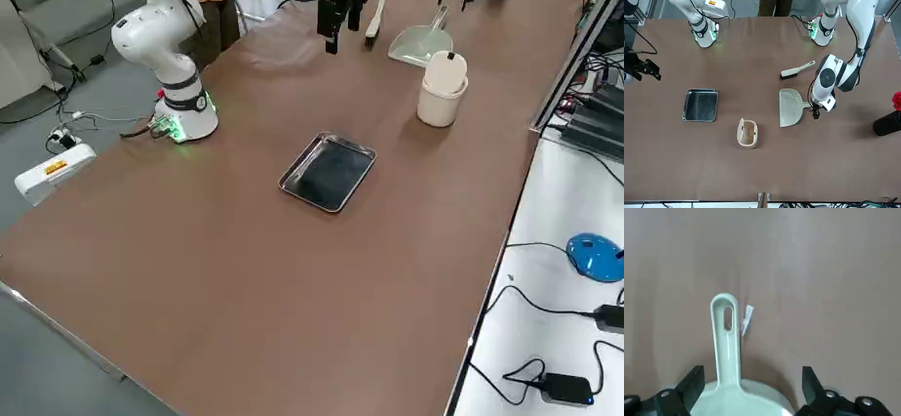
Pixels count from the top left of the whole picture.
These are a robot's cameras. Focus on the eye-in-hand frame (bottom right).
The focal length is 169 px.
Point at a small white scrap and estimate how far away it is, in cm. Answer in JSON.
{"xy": [747, 318], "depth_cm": 28.2}
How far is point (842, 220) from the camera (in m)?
0.27
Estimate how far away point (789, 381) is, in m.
0.28
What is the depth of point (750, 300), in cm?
28.1
